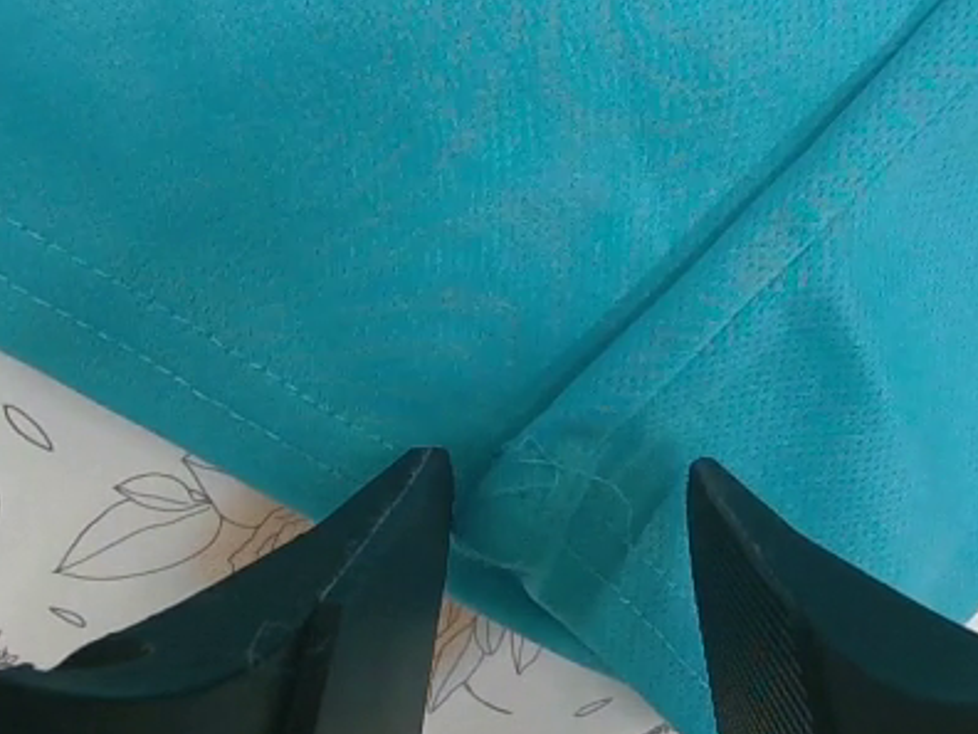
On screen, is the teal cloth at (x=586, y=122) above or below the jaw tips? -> In the shot, the teal cloth at (x=586, y=122) is above the jaw tips.
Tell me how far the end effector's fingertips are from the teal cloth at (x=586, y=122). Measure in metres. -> Close to 0.052 metres.
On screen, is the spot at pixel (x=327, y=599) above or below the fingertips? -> The spot at pixel (x=327, y=599) appears below the fingertips in the shot.
